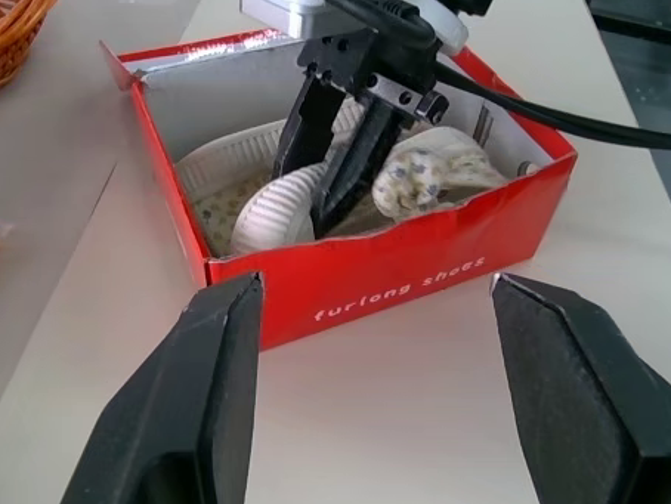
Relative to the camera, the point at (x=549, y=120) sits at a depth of 26.2 cm.
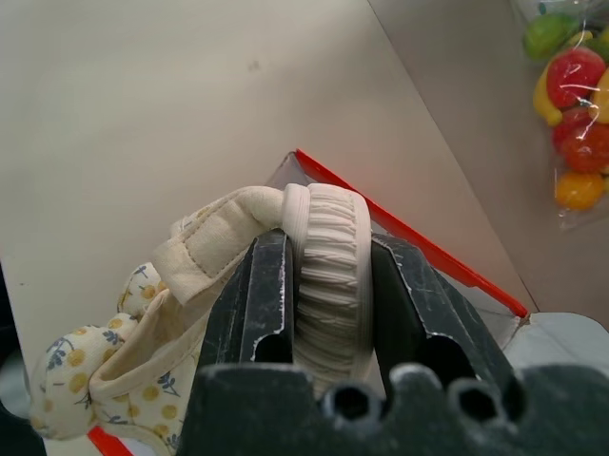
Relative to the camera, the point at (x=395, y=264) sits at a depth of 7.5 cm.
